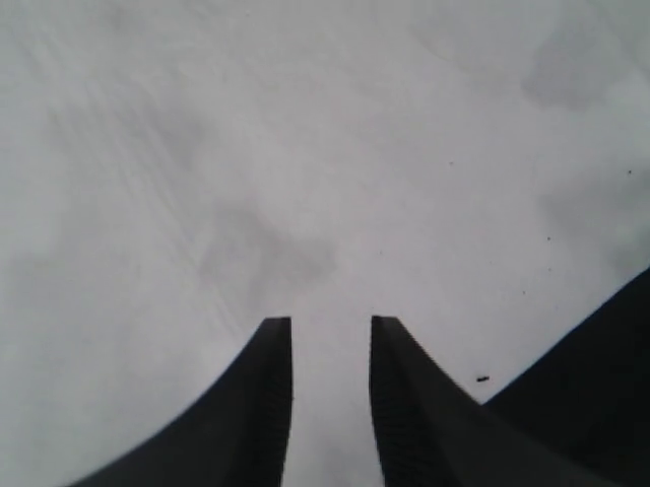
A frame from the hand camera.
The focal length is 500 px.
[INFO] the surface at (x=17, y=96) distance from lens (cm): 29.0
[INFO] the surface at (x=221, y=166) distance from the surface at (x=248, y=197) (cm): 2.5
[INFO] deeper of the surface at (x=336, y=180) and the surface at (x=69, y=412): surface at (x=336, y=180)
